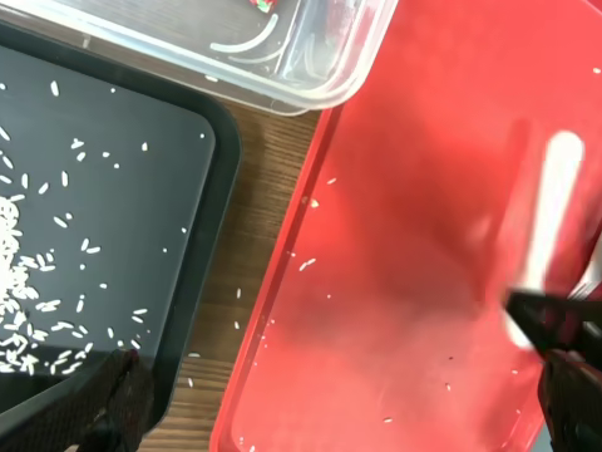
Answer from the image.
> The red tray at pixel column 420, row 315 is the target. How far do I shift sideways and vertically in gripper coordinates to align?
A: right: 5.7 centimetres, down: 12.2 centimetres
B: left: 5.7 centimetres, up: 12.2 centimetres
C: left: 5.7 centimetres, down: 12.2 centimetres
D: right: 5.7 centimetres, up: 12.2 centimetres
A
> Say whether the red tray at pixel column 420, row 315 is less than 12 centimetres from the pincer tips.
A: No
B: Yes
A
